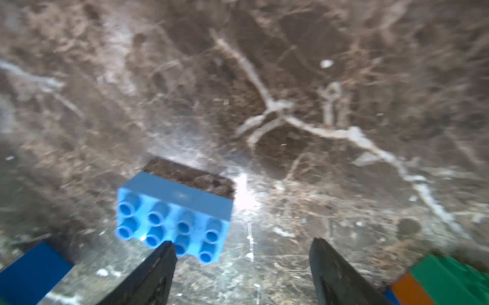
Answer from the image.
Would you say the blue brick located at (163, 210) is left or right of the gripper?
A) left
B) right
A) left

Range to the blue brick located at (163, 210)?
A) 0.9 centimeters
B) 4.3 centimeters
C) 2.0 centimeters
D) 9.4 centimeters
D) 9.4 centimeters

